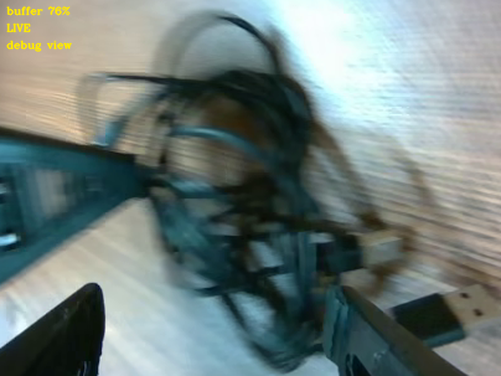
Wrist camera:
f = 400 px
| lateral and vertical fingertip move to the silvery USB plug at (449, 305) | 7.0 cm to the right, then 2.0 cm down |
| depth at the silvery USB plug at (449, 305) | 12.1 cm |
